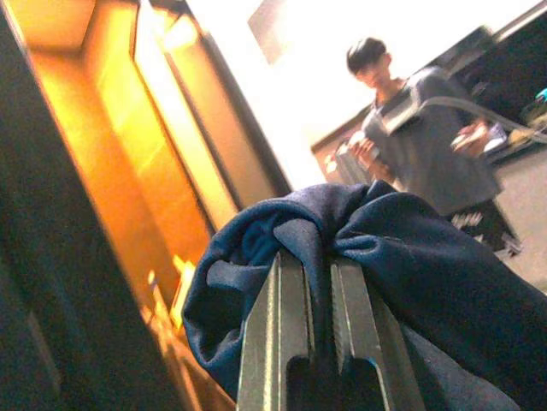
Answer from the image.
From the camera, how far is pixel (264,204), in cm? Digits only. 11.0
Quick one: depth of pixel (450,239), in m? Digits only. 0.105
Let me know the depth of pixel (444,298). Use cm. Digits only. 8.9
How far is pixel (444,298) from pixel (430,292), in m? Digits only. 0.005
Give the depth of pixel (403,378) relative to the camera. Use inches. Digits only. 2.6
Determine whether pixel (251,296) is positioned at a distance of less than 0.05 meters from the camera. No.
